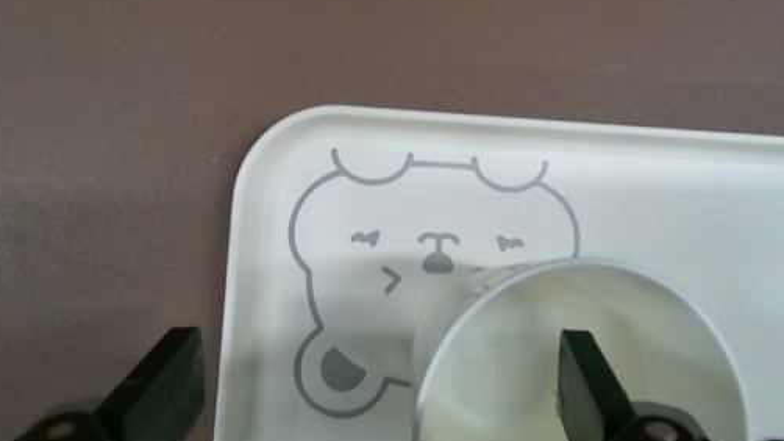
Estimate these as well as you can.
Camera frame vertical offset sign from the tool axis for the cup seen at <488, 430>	down
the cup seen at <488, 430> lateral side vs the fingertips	right
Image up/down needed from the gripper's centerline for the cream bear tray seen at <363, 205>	up
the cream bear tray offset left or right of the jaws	1cm left
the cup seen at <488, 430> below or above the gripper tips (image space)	below
